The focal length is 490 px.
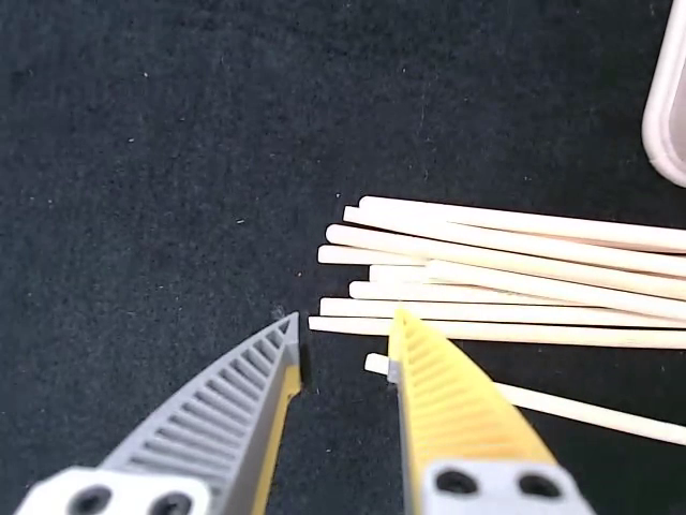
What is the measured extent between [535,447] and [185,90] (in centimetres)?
13.6

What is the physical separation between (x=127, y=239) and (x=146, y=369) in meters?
0.044

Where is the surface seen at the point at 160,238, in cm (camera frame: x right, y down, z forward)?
(-5.6, -0.4, 15.9)

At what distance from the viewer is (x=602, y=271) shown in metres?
0.150

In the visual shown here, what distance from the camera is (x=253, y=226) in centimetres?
15.7

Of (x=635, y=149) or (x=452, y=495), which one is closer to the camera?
(x=452, y=495)

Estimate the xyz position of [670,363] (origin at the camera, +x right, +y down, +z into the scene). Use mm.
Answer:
(108, 36, 156)

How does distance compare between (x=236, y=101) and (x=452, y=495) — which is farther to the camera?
(x=236, y=101)

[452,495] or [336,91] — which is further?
[336,91]

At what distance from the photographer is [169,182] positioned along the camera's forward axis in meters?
0.157

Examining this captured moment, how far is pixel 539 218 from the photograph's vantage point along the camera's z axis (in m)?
0.149

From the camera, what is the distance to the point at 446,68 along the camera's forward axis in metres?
0.151

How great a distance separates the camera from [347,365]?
160 millimetres

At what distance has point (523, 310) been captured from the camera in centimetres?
15.3

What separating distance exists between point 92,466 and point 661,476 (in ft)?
0.625

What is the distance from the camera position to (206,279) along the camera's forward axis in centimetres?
15.9

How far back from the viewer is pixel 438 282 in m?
0.154

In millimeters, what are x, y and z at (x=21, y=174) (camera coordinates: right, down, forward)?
(-100, -25, 159)

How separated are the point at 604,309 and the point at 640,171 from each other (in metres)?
0.044

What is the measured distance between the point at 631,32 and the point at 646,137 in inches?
1.27

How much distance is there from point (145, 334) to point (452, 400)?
0.107m
